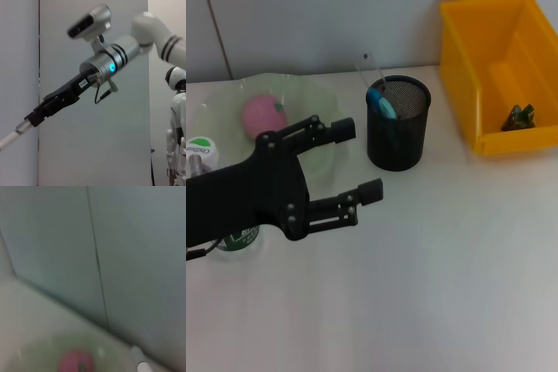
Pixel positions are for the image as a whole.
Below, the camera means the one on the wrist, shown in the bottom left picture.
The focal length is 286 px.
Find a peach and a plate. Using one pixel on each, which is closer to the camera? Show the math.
Peach: at (75, 362), depth ≈ 50.9 cm
Plate: at (36, 353), depth ≈ 56.3 cm
Comparison: 50.9 < 56.3
Answer: peach
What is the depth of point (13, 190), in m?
0.700
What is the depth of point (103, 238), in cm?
53.1
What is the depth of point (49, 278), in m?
0.787
